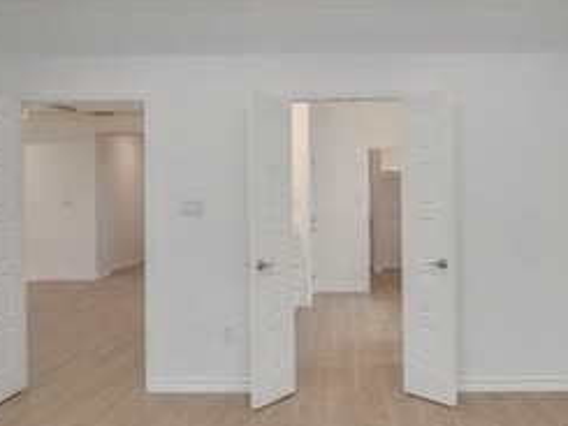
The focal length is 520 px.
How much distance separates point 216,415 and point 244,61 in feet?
8.06

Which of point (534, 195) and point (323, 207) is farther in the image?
point (323, 207)

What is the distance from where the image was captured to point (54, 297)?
7.54 m

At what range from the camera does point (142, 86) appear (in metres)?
3.88

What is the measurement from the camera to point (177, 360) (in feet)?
12.8

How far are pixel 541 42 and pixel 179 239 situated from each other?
2.98 m

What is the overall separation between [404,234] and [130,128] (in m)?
6.19

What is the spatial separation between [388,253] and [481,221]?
580 centimetres

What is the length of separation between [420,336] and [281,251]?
114 cm

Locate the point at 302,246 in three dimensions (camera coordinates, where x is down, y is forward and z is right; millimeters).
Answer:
(411, 6668, 284)

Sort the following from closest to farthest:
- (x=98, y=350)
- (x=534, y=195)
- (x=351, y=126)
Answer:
(x=534, y=195), (x=98, y=350), (x=351, y=126)

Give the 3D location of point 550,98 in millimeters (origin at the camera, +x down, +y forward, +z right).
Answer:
(-832, 3603, 1939)

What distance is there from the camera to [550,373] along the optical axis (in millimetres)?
3657

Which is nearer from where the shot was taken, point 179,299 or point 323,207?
point 179,299

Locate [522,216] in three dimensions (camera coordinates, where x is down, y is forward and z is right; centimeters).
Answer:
(2, 366, 175)

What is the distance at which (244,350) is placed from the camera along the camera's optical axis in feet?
12.7

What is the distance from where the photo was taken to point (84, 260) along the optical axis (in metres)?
8.85

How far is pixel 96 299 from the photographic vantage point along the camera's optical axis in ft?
23.9

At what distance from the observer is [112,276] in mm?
9152

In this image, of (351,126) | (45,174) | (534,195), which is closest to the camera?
(534,195)

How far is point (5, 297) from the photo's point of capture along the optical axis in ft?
12.4

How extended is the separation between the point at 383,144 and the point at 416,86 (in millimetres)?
3893
